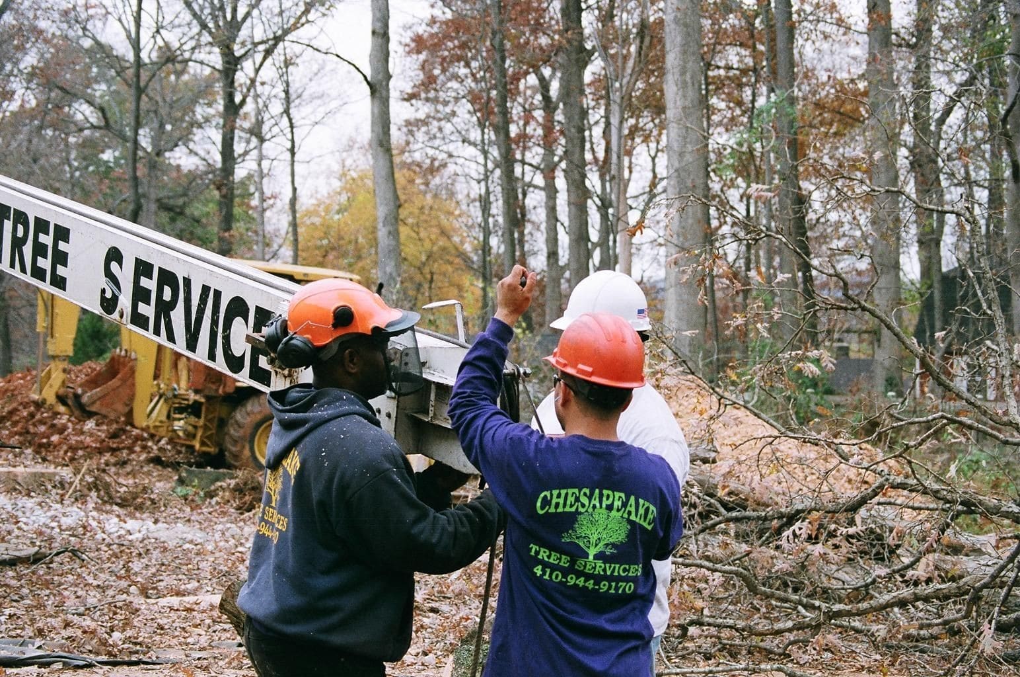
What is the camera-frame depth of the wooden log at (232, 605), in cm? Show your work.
Edges: (239, 580), (240, 636)
Physical size across the line of sight: about 25.9 cm
Size in the image = sqrt((240 - 239)^2 + (636 - 580)^2) = 56 px
Focal length: about 970 px
Distance from the camera = focal length * physical size / size in the image = 970 * 25.9 / 56 = 448.6 cm
